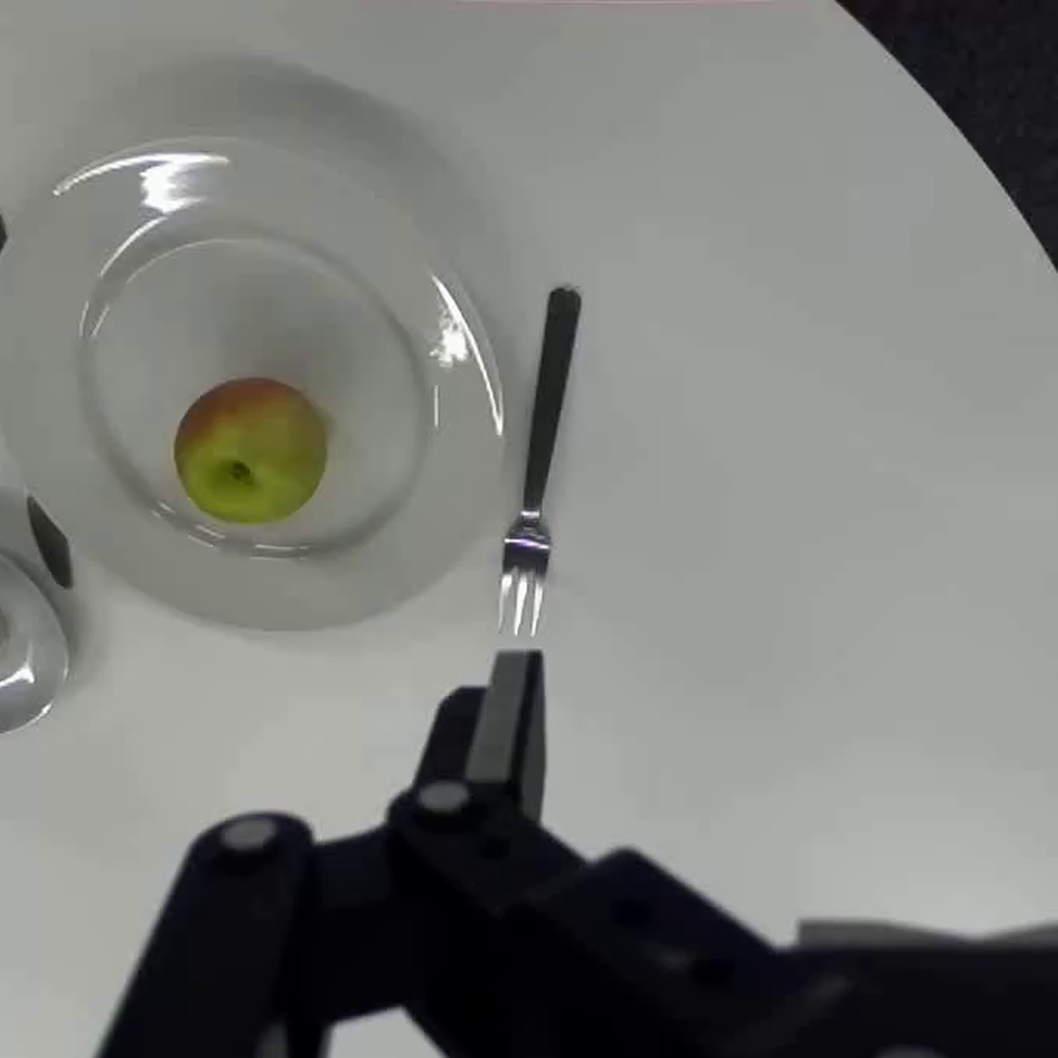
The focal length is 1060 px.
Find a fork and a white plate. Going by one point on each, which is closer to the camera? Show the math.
Fork: at (529, 541), depth ≈ 57.5 cm
White plate: at (210, 261), depth ≈ 51.4 cm
Compare the depths: 51.4 < 57.5
Closer: white plate
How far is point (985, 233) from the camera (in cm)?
50.0
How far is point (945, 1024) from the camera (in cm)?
7.7
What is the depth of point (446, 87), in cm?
48.0
